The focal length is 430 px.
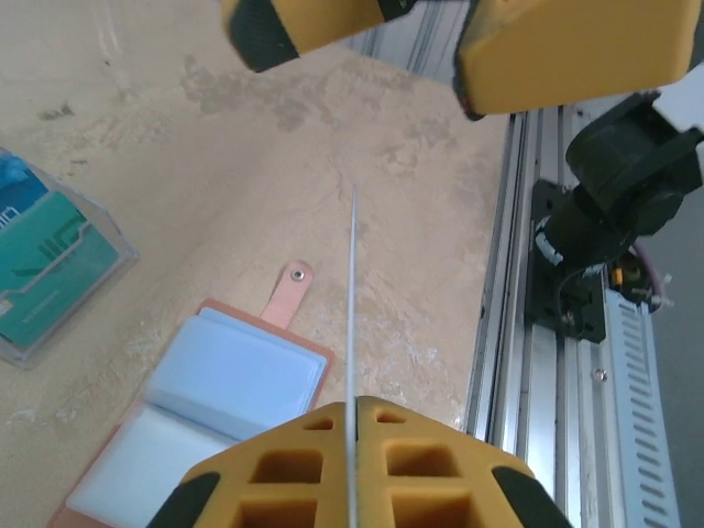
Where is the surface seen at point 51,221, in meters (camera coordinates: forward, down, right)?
(0.281, -0.026, -0.197)

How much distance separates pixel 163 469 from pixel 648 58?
10.76 inches

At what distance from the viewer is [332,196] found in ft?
1.360

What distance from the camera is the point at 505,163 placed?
51.0 cm

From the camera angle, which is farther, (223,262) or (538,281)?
(538,281)

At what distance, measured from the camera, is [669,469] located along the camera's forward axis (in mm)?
312

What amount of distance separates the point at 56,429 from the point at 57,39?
0.445 metres

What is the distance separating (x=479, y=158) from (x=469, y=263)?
16.6 centimetres

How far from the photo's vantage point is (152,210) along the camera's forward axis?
0.360m

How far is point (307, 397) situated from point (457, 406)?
4.34 inches

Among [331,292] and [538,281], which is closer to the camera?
[331,292]

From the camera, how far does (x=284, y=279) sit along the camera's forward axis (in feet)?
1.107

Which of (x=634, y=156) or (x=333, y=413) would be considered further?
(x=634, y=156)

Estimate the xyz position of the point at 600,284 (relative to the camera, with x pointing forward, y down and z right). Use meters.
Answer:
(0.403, 0.022, 0.239)

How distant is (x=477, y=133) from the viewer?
0.535 metres

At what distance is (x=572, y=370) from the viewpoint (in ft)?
1.143

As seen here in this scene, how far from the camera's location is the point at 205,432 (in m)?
0.256
